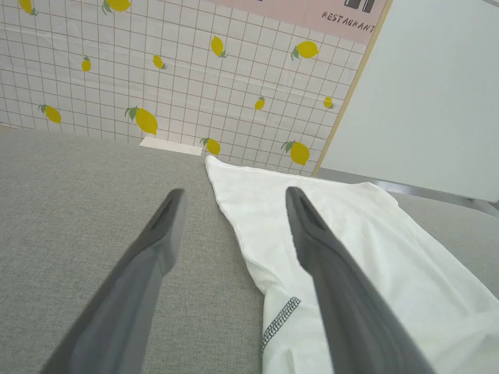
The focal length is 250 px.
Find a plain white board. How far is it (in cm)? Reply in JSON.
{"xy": [456, 93], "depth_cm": 102.1}
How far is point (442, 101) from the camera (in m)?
1.039
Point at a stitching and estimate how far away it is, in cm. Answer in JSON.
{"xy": [279, 322], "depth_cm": 20.9}
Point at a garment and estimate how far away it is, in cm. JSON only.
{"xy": [405, 269], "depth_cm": 30.5}
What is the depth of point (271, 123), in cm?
93.4
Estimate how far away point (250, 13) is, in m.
0.752
